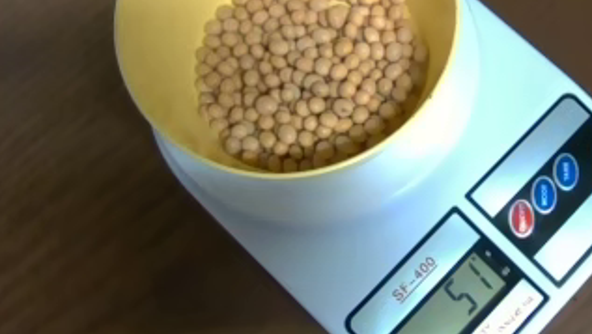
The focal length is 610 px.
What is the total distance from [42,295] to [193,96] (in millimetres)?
117

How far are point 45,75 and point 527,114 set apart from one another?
0.758 feet

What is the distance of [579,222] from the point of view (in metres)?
0.242

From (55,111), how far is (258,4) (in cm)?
11.8

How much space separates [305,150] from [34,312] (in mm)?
144

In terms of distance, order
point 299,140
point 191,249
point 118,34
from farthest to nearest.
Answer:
point 191,249 → point 299,140 → point 118,34

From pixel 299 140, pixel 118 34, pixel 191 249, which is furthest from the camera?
pixel 191 249

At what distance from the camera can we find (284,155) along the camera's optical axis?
0.246 meters

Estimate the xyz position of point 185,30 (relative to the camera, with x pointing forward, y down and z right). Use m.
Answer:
(0.259, -0.054, -0.042)

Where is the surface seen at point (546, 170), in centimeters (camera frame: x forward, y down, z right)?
(24.8, 0.1, 10.7)

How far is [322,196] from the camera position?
238 millimetres

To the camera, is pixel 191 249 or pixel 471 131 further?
pixel 191 249

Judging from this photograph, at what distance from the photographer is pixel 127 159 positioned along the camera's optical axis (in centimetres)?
30.4

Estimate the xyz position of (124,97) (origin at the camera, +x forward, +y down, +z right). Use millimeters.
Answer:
(314, -32, -80)

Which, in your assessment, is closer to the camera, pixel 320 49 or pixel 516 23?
pixel 320 49

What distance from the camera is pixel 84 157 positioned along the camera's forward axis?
12.13 inches

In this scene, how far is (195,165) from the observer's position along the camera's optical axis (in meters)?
0.253

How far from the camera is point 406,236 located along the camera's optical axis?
0.246m

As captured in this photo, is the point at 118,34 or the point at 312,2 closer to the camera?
the point at 118,34

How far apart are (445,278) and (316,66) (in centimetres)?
10.1

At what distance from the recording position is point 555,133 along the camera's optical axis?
25.1 centimetres

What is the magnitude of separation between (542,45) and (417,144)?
0.331 ft

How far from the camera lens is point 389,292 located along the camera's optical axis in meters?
0.242
